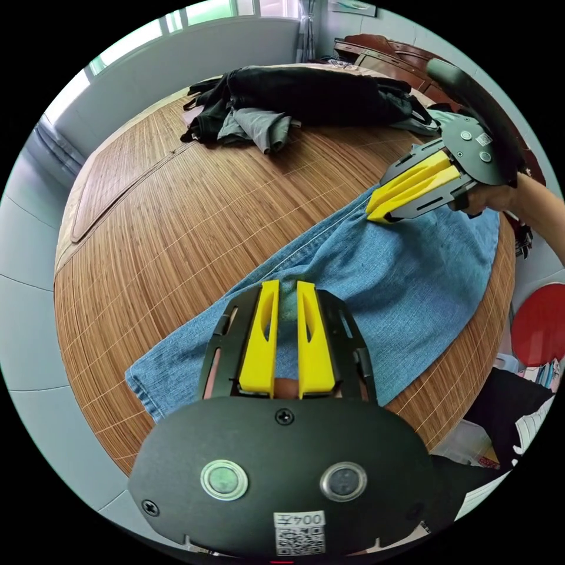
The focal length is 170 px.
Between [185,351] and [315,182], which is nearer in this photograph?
[185,351]

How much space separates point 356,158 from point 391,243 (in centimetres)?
22.8

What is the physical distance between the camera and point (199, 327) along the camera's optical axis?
201mm

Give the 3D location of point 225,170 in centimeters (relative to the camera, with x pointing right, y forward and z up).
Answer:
(-11.4, 26.3, 22.8)

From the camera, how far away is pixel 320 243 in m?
0.226

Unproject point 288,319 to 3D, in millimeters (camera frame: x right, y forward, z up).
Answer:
(5, 208, -39)

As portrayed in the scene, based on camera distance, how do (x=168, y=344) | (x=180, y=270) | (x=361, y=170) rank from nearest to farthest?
(x=168, y=344) < (x=180, y=270) < (x=361, y=170)

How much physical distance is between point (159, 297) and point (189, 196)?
0.192 m

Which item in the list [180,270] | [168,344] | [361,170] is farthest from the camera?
[361,170]

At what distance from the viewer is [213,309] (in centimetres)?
20.7

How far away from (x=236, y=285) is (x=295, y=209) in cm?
15.3

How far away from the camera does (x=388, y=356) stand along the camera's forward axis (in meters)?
0.198

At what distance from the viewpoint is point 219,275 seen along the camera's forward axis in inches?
9.10

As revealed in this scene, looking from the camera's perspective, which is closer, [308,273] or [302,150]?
[308,273]

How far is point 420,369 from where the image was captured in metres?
0.193

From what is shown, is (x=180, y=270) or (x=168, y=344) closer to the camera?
(x=168, y=344)

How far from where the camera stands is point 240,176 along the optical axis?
0.858ft

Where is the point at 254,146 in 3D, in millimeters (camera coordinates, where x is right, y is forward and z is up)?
(-65, 278, 307)

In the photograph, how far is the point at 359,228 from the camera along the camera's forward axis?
0.228 metres

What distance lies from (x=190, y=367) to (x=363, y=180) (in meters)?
0.442

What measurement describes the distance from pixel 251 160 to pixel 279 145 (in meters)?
0.065

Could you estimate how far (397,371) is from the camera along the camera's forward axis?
19.5cm

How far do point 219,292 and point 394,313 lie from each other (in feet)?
0.842
